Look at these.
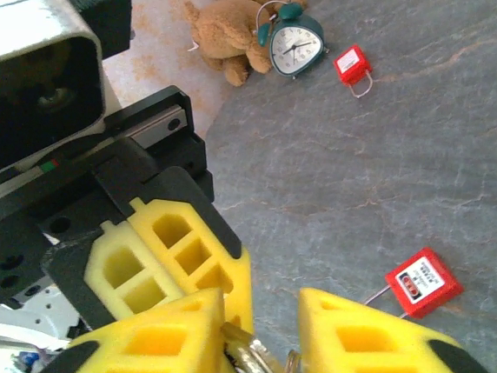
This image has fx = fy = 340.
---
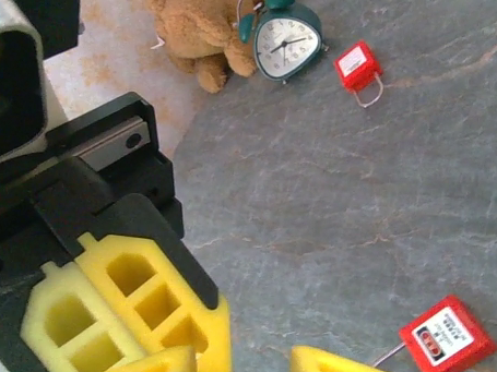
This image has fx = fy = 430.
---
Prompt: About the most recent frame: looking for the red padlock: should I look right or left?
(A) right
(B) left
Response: (A)

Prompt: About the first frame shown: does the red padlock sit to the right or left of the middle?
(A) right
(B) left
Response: (A)

